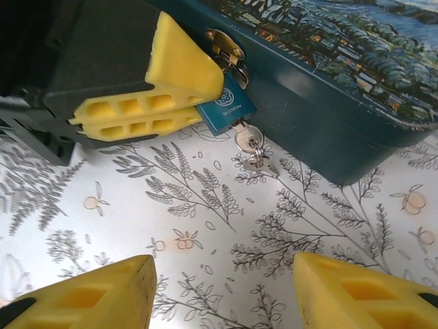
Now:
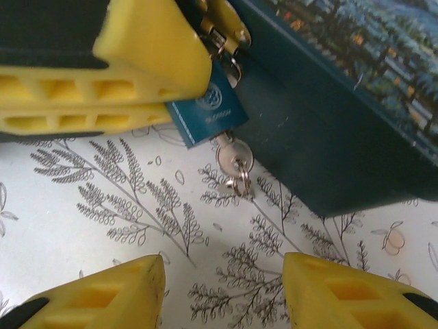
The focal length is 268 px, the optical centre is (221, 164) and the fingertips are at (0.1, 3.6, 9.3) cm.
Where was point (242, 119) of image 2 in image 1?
[251, 110]
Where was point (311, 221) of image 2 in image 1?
[330, 190]
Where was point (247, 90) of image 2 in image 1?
[255, 89]
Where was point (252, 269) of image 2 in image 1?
[280, 231]
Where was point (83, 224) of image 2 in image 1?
[151, 205]
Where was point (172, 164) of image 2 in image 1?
[210, 156]
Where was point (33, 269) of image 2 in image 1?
[123, 237]
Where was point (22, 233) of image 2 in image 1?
[113, 213]
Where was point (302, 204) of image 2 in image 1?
[320, 177]
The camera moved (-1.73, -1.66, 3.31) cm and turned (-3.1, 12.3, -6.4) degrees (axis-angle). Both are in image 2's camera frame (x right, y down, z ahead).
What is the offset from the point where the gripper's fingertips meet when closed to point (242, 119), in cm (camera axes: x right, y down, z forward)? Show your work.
Match in image 1: (251, 110)
Lens distortion: small
Corrected for the turn = (251, 110) rotated by (3.1, -12.3, 6.4) degrees = (200, 95)
Shift in x = 200 - 242 = -42 px
Pixels from centre = 200 - 221 = -21 px
Depth = (focal length · move right - pixels from centre · move ahead) / shift = (268 · (-1.73) - (-21) · 3.31) / (-42) = (-463.64 - (-69.51)) / (-42) = -394.13 / (-42) = 9.4 cm
Right of the camera = (x - centre x) · depth / focal length = (242 - 221) · 9.4 / 268 = 0.7 cm
Down from the camera = (y - centre y) · depth / focal length = (119 - 164) · 9.4 / 268 = -1.6 cm
Offset = (right, down, depth) - fingertips = (0.7, -1.6, 9.4) - (0.1, 3.6, 9.3) = (0.6, -5.2, 0.1) cm
Between the fingers? no
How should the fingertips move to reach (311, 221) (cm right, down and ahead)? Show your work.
Match in image 1: (330, 190)
Lens distortion: small
Corrected for the turn = (330, 190) rotated by (3.1, -12.3, 6.4) degrees = (265, 182)
Shift in x = 265 - 311 = -46 px
Pixels from centre = 265 - 221 = 44 px
Depth = (focal length · move right - pixels from centre · move ahead) / shift = (268 · (-1.73) - 44 · 3.31) / (-46) = (-463.64 - 145.64) / (-46) = -609.28 / (-46) = 13.2 cm
Right of the camera = (x - centre x) · depth / focal length = (311 - 221) · 13.2 / 268 = 4.4 cm
Down from the camera = (y - centre y) · depth / focal length = (221 - 164) · 13.2 / 268 = 2.8 cm
Offset = (right, down, depth) - fingertips = (4.4, 2.8, 13.2) - (0.1, 3.6, 9.3) = (4.3, -0.8, 3.9) cm
Between the fingers? no
